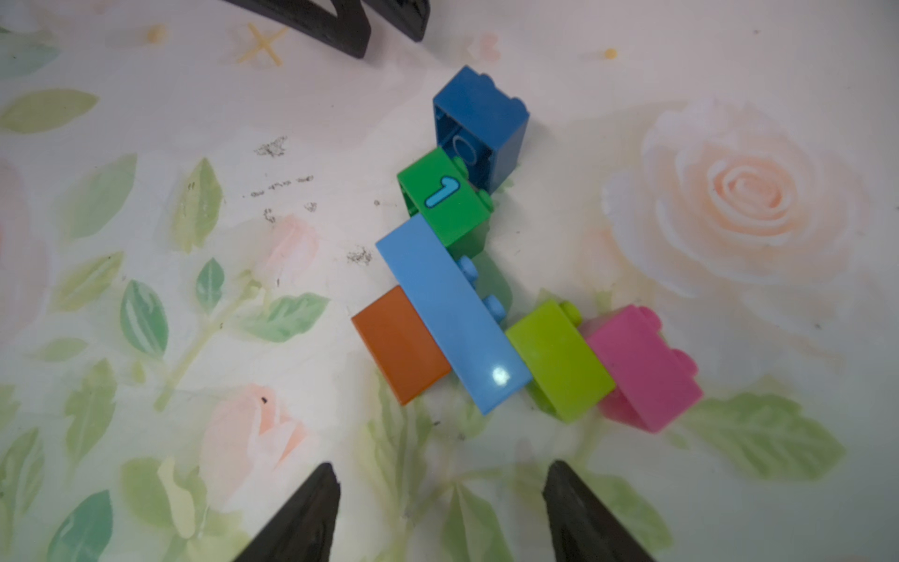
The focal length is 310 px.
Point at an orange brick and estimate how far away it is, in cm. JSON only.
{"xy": [401, 344], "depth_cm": 10.2}
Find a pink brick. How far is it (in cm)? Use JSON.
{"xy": [651, 369], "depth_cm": 9.4}
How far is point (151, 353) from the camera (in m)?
0.14
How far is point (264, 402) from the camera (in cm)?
13.1
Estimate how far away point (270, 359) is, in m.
0.13
